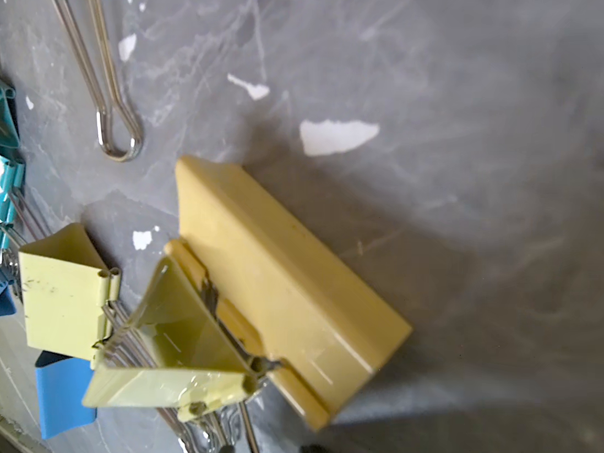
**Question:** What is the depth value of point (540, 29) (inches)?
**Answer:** 2.2 in

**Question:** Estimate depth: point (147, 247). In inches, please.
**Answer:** 4.8 in

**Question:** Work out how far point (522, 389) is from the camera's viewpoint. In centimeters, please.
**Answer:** 6.4 cm

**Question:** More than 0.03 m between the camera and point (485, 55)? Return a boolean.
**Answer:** true

